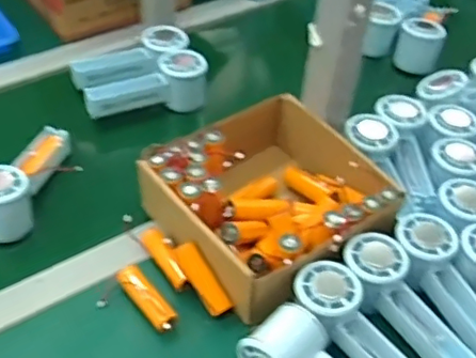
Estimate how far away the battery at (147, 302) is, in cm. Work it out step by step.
Opposite edges: (122, 268), (172, 328)
Real size ≈ 7.2 cm
Size in pixels = sqrt((172 - 122)^2 + (328 - 268)^2) = 78 px
Focal length ≈ 610 px
Depth = focal length * real size / size in pixels = 610 * 7.2 / 78 = 56.3 cm
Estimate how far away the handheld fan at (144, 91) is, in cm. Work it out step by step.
Opposite edges: (83, 90), (206, 82)
Real size ≈ 15.5 cm
Size in pixels = sqrt((206 - 83)^2 + (90 - 82)^2) = 123 px
Depth = focal length * real size / size in pixels = 610 * 15.5 / 123 = 76.9 cm
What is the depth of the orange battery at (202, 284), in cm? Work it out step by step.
Opposite edges: (180, 244), (224, 314)
Real size ≈ 7.6 cm
Size in pixels = sqrt((224 - 180)^2 + (314 - 244)^2) = 83 px
Depth = focal length * real size / size in pixels = 610 * 7.6 / 83 = 55.9 cm
